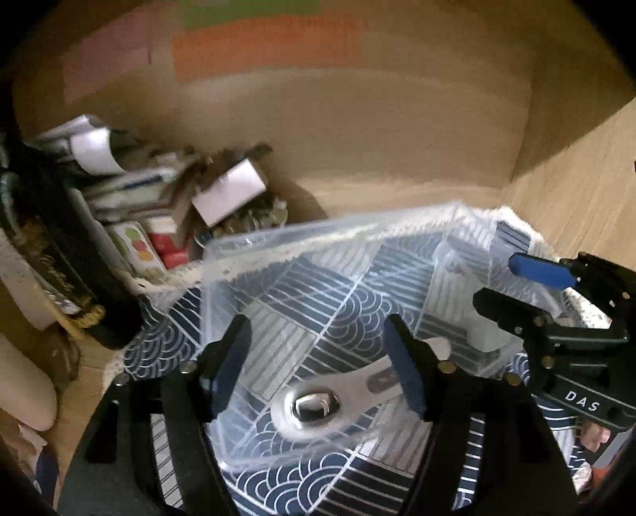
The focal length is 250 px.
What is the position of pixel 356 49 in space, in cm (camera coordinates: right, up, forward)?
(4.3, 22.6, 19.1)

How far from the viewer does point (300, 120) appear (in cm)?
24.6

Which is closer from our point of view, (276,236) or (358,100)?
(276,236)

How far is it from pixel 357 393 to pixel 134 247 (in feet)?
0.748

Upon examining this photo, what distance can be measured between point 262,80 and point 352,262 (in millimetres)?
223

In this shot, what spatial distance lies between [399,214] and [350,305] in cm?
9.6

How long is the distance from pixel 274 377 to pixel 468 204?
0.394 m

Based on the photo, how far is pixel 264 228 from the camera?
0.241m

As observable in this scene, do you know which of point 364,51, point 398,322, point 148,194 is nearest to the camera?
point 398,322

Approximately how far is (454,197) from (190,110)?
399mm

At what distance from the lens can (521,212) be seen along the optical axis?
31.9 cm

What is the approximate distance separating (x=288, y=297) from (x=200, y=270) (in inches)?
3.61

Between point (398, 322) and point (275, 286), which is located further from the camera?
point (275, 286)

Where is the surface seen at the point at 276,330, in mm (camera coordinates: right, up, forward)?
(-35, -64, 204)

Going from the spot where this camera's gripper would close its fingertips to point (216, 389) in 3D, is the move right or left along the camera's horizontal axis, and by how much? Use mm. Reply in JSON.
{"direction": "left", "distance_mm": 33}

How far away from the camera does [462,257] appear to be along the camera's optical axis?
237 millimetres

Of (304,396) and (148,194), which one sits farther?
(148,194)

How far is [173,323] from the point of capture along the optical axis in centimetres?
19.5

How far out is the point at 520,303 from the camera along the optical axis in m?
0.099

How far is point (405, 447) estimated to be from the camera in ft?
0.417

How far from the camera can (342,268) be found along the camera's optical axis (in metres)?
0.257

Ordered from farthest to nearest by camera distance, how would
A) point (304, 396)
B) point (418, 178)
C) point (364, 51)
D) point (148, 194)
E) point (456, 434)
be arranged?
1. point (418, 178)
2. point (364, 51)
3. point (148, 194)
4. point (304, 396)
5. point (456, 434)

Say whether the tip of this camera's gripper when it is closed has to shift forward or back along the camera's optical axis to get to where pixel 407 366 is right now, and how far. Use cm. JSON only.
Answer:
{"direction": "back", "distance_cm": 4.9}

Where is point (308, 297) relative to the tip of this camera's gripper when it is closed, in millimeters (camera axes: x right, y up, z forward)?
(-8, -4, 100)

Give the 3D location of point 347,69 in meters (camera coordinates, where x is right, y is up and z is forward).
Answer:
(0.033, 0.206, 0.208)

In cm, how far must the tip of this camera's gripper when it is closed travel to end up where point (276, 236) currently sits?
8.7

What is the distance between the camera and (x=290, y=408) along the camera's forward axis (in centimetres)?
12.4
